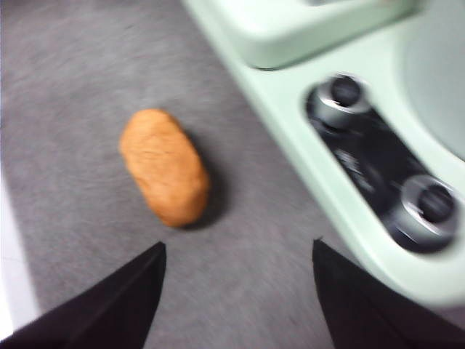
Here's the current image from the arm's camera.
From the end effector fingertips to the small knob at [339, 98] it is 13.7 centimetres.
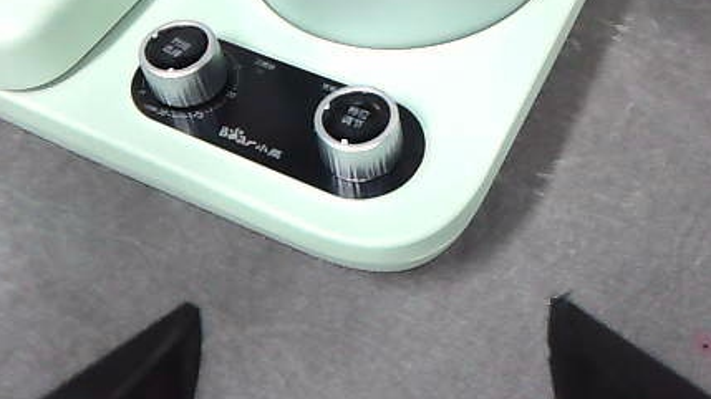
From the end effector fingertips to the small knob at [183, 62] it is 20.8 centimetres.
